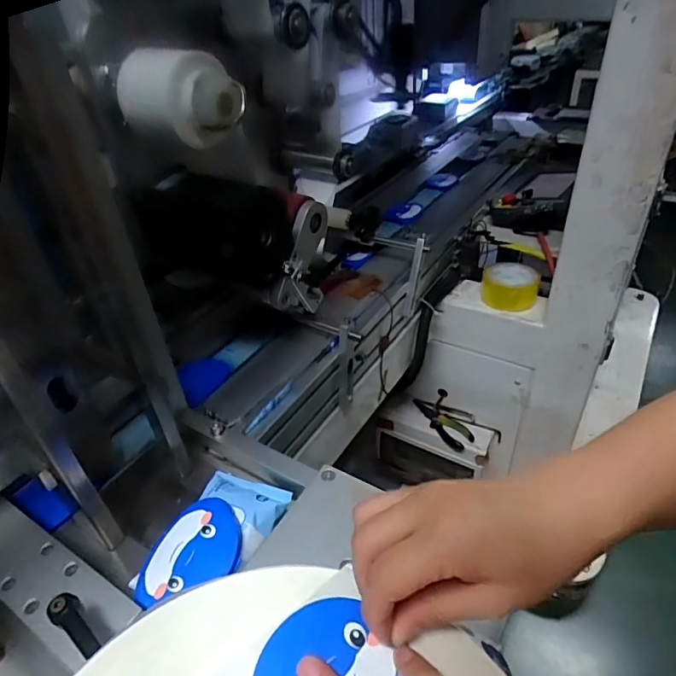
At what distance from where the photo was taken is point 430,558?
226 mm

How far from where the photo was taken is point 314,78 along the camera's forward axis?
552 mm

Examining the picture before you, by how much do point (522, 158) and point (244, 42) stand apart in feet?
3.048

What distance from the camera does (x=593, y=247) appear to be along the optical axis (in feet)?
2.320

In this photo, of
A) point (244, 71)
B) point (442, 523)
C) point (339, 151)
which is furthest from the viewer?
point (339, 151)

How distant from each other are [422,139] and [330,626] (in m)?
1.437

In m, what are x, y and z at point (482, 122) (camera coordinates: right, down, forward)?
(0.579, -0.862, 1.938)

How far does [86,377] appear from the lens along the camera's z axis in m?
0.489

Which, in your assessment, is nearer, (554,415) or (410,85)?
(554,415)

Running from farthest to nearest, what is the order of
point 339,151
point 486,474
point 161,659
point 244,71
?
1. point 486,474
2. point 339,151
3. point 244,71
4. point 161,659

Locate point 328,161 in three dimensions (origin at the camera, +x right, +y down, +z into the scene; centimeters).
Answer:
(-1.3, -24.2, 66.4)

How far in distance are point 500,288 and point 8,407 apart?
29.27 inches

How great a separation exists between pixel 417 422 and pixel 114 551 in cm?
70.1

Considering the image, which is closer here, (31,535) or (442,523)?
(442,523)

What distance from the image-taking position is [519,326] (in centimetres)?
84.0

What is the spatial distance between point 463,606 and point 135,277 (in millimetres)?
362

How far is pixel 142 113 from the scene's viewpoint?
1.443 feet

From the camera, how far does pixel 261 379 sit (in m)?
0.618

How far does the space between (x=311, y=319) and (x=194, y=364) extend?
166 mm

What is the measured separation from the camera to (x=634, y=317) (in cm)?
199.7

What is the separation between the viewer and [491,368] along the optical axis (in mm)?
931

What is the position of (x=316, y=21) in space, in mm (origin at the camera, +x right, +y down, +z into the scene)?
(-25, -364, 557)

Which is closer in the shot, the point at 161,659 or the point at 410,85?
the point at 161,659
